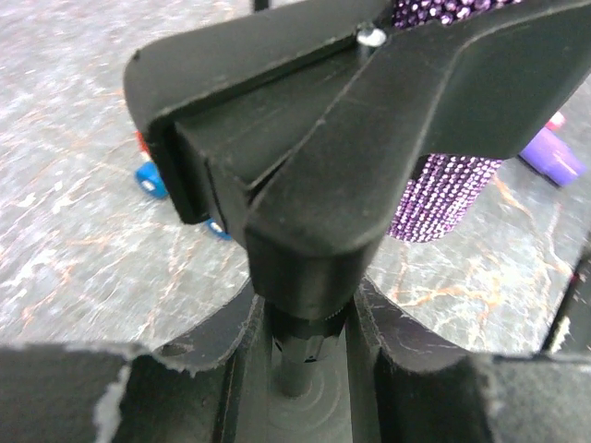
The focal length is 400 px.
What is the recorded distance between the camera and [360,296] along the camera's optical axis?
107 millimetres

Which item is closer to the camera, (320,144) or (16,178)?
(320,144)

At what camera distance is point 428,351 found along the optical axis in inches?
2.80

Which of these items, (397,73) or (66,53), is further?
(66,53)

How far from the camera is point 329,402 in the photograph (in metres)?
0.22

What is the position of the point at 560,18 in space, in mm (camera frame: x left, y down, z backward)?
(-51, -39, -74)

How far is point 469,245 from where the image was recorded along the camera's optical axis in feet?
1.00

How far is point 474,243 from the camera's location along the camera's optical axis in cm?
30.7

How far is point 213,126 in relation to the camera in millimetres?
73

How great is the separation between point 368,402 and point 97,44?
1.480 ft

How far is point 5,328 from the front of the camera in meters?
0.25

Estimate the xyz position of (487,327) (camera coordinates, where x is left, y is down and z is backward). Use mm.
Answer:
(-133, 73, -268)

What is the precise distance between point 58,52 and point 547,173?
477 millimetres

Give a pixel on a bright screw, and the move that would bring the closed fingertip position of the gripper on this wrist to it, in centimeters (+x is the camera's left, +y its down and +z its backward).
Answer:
(371, 35), offset (-0.9, -5.9, 6.5)

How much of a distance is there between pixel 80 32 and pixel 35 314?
308 millimetres

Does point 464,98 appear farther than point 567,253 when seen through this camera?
No

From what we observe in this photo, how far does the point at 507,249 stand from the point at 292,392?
0.672ft

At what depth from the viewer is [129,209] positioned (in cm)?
30.3
